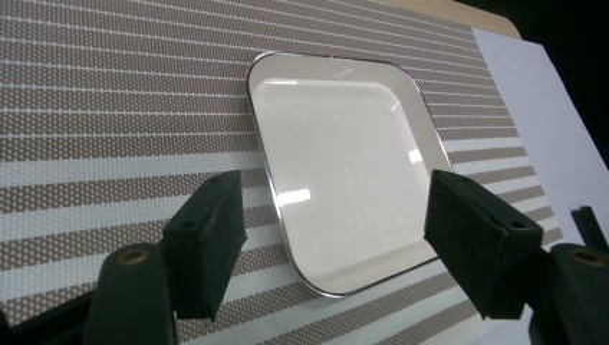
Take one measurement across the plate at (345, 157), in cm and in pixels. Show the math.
Real size ~ 15.5 cm
Edges: (331, 58), (385, 279)
Apparent size = sqrt((385 - 331)**2 + (279 - 58)**2) = 228 px
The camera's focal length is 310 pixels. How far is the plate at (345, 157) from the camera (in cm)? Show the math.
Depth = focal length * real size / apparent size = 310 * 15.5 / 228 = 21.1 cm
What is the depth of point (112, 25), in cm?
17.4
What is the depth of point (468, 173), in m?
0.279
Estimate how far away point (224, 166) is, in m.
0.175
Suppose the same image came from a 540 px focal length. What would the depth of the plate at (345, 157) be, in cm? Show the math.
Depth = focal length * real size / apparent size = 540 * 15.5 / 228 = 36.7 cm
